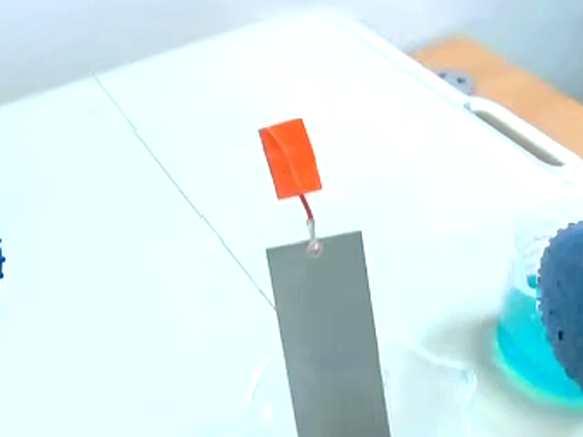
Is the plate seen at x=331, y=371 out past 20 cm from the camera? yes
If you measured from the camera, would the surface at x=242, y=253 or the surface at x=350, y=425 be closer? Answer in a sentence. The surface at x=350, y=425 is closer to the camera.
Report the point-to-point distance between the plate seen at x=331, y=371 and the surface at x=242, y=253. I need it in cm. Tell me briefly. Just about 16.4 cm.
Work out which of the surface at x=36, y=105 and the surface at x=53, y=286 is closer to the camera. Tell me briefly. Should be the surface at x=53, y=286.
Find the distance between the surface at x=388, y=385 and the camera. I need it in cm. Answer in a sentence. Its depth is about 40.4 cm.
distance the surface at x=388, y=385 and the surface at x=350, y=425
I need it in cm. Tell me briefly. Somewhere around 7.3 cm.
